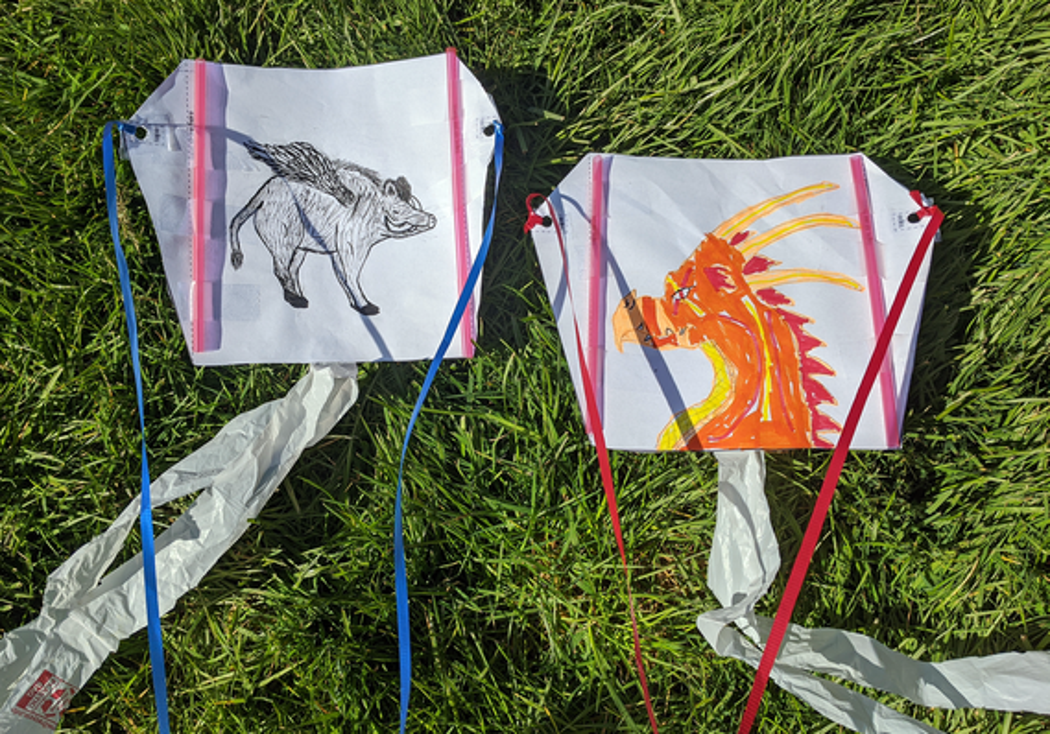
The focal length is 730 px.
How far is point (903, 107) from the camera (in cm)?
56.3
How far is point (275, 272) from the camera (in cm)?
52.0
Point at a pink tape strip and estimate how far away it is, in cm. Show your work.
Location: (460, 192)
Opposite edges: (449, 48), (467, 355)
Apparent span = √((467 − 449)² + (355 − 48)²) = 308 px
Real span ≈ 22.0 cm
Distance = focal length × real span / apparent span = 730 × 22.0 / 308 = 52.1 cm
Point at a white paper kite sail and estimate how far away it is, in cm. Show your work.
Location: (735, 295)
Opposite edges: (543, 270), (916, 321)
Apparent span = √((916 − 543)² + (321 − 270)²) = 376 px
Real span ≈ 27.1 cm
Distance = focal length × real span / apparent span = 730 × 27.1 / 376 = 52.6 cm
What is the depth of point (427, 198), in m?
0.528
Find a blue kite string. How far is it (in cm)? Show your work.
Location: (405, 447)
Opposite edges: (405, 723), (499, 126)
Apparent span = √((499 − 405)² + (723 − 126)²) = 604 px
Real span ≈ 40.1 cm
Distance = focal length × real span / apparent span = 730 × 40.1 / 604 = 48.5 cm
